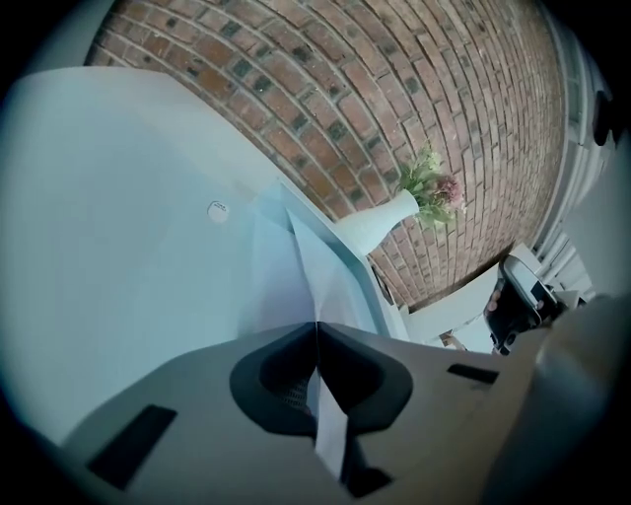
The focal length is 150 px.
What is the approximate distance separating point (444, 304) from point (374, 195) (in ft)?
3.954

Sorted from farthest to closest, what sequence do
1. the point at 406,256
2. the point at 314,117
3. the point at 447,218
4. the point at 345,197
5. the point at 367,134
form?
the point at 406,256, the point at 345,197, the point at 367,134, the point at 314,117, the point at 447,218

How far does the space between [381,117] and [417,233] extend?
1.514ft

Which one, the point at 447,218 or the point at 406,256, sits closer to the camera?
the point at 447,218

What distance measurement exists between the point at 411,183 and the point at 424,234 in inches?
16.46

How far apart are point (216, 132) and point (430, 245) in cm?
86.6

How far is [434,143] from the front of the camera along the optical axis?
1.026 ft

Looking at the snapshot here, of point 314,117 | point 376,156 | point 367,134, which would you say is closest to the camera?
point 314,117

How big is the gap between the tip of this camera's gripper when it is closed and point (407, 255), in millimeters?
696

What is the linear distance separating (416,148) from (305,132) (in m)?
0.313

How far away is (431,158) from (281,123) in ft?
1.119

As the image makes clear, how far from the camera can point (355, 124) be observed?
0.292 m

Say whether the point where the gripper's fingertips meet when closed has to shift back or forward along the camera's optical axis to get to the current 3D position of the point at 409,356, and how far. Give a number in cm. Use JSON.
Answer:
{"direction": "back", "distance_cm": 5.9}

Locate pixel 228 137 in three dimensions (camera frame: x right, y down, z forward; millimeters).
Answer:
(-173, -225, 230)

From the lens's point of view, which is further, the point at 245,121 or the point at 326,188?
the point at 326,188

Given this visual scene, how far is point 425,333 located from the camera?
98.1cm

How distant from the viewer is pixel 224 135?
22.1 cm

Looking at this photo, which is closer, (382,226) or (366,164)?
(382,226)

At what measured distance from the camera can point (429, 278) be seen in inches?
33.57

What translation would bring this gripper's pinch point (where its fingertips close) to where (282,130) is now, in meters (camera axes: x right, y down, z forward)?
(-0.086, -0.337, 0.183)

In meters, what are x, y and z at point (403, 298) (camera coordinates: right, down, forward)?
(0.664, 0.359, 1.006)

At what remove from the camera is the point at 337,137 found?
314 millimetres

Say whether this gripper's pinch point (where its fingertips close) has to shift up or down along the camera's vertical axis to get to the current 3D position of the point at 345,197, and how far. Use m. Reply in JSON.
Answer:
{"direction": "up", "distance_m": 0.213}

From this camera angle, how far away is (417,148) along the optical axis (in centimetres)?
32.7

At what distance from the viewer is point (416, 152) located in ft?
1.101

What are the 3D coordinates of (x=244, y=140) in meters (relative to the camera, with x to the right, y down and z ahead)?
(-0.163, -0.252, 0.277)

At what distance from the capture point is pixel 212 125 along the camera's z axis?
0.204 metres
